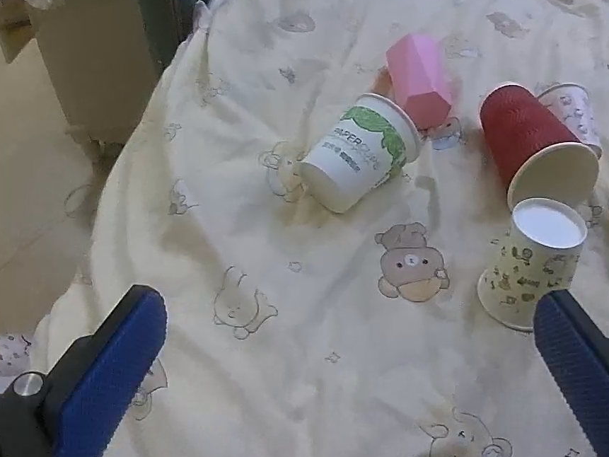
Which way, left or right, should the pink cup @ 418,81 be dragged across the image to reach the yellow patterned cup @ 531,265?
right
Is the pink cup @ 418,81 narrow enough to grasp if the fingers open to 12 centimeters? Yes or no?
yes
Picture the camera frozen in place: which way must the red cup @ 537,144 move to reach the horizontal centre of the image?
left
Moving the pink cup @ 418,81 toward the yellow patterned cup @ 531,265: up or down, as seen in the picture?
down
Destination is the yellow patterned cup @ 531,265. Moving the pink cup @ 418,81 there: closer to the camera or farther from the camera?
closer
